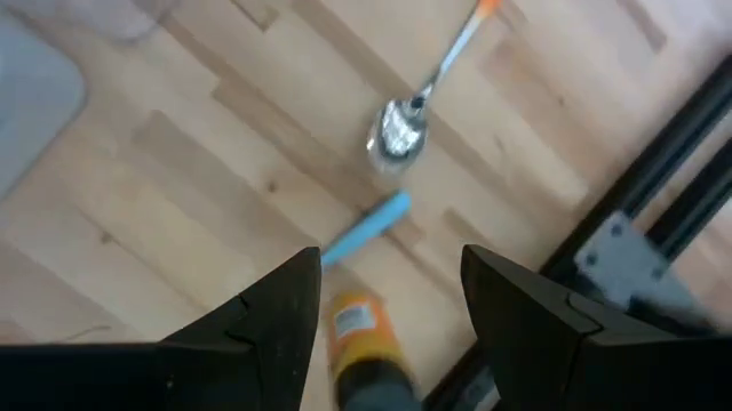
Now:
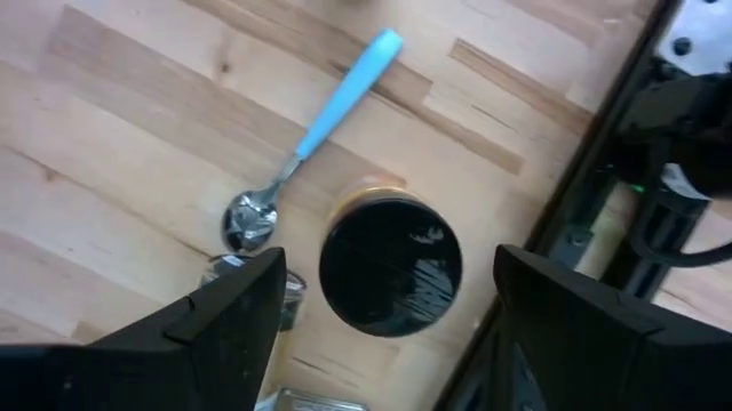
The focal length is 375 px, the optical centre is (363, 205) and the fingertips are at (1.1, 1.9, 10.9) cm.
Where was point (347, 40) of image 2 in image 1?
[371, 191]
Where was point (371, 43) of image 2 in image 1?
[390, 198]
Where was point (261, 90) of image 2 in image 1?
[296, 212]
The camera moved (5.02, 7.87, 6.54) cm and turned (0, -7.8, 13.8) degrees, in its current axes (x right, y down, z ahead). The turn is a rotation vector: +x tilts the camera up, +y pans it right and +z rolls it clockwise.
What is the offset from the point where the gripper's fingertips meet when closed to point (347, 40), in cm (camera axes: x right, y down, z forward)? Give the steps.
Same point in image 1: (371, 191)
Lens distortion: small
Without the rotation = (371, 191) rotated by (0, 7.8, -13.8) degrees = (418, 183)
Disparity in y = 183 - 40 = 143 px
Pixels from centre = 183 - 205 = -22 px
Depth = (focal length × move down - pixels from centre × move ahead) / disparity = (375 × 7.87 - (-22) × 6.54) / 143 = (2951.25 - (-143.88)) / 143 = 3095.13 / 143 = 21.6 cm
Right of the camera = (x - centre x) × depth / focal length = (347 - 363) × 21.6 / 375 = -0.9 cm
Down from the camera = (y - centre y) × depth / focal length = (40 - 205) × 21.6 / 375 = -9.5 cm
From the fingertips = (right, down, depth) - fingertips = (-0.9, -9.5, 21.6) - (1.1, 1.9, 10.9) = (-2.0, -11.4, 10.7) cm
Between the fingers? no
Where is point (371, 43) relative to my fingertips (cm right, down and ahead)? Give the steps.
Same point in image 1: (390, 198)
Lens distortion: small
Without the rotation = (390, 198) rotated by (0, 7.8, -13.8) degrees = (439, 185)
Disparity in y = 185 - 43 = 142 px
Pixels from centre = 185 - 205 = -20 px
Depth = (focal length × move down - pixels from centre × move ahead) / disparity = (375 × 7.87 - (-20) × 6.54) / 142 = (2951.25 - (-130.8)) / 142 = 3082.05 / 142 = 21.7 cm
Right of the camera = (x - centre x) × depth / focal length = (371 - 363) × 21.7 / 375 = 0.5 cm
Down from the camera = (y - centre y) × depth / focal length = (43 - 205) × 21.7 / 375 = -9.4 cm
From the fingertips = (right, down, depth) - fingertips = (0.5, -9.4, 21.7) - (1.1, 1.9, 10.9) = (-0.6, -11.3, 10.8) cm
Between the fingers? no
